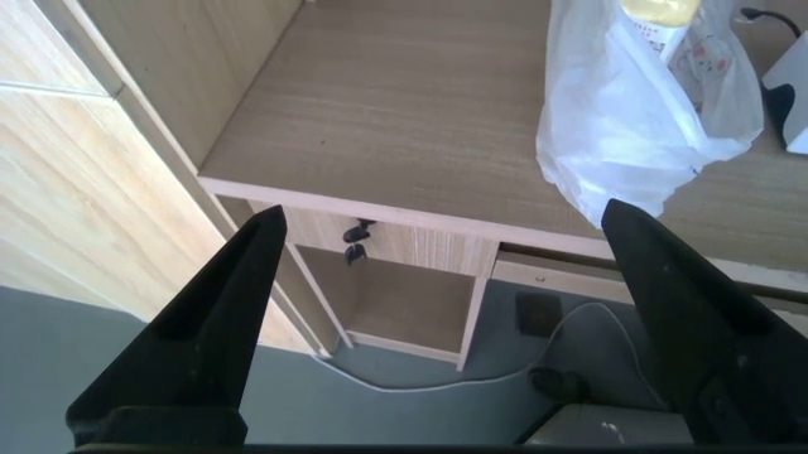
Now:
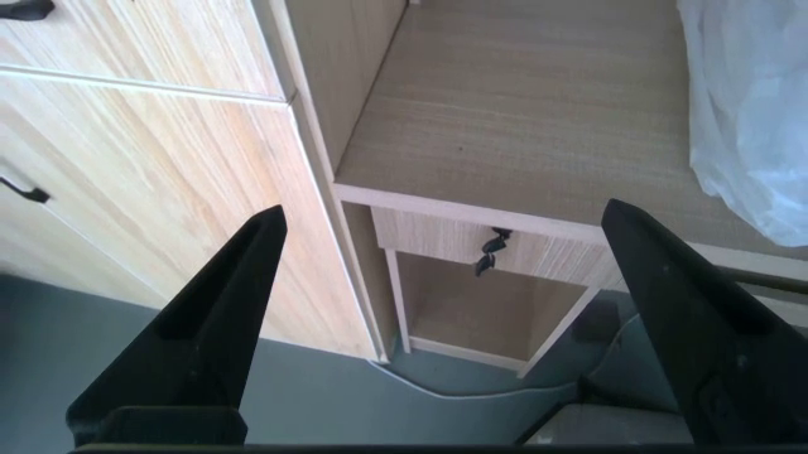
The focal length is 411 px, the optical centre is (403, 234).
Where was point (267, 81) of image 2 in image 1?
[84, 76]
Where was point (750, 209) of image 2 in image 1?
[573, 195]
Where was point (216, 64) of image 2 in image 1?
[33, 61]
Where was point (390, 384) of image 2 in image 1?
[336, 379]
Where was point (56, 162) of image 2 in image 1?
out of view
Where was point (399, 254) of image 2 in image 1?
[299, 247]
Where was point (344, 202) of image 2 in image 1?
[218, 195]
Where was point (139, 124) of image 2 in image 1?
out of view
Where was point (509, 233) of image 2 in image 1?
[371, 223]
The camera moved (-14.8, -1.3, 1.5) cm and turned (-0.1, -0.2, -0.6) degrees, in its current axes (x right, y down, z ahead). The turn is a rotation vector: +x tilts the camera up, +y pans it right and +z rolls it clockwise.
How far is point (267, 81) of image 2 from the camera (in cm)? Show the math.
Match in image 1: (84, 76)
Lens distortion: small
Corrected for the turn = (84, 76) rotated by (0.1, 0.2, 0.6) degrees = (88, 72)
Parallax in x = 88 - 267 = -179 px
Pixels from centre = 88 - 403 = -315 px
Depth = (focal length * move right - pixels from centre * move ahead) / parallax = (411 * (-14.8) - (-315) * 1.5) / (-179) = (-6082.8 - (-472.5)) / (-179) = -5610.3 / (-179) = 31.3 cm
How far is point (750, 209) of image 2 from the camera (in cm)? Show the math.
Match in image 1: (573, 195)
Lens distortion: small
Corrected for the turn = (573, 195) rotated by (0.1, 0.2, 0.6) degrees = (575, 196)
Parallax in x = 575 - 750 = -175 px
Pixels from centre = 575 - 403 = 172 px
Depth = (focal length * move right - pixels from centre * move ahead) / parallax = (411 * (-14.8) - 172 * 1.5) / (-175) = (-6082.8 - 258) / (-175) = -6340.8 / (-175) = 36.2 cm
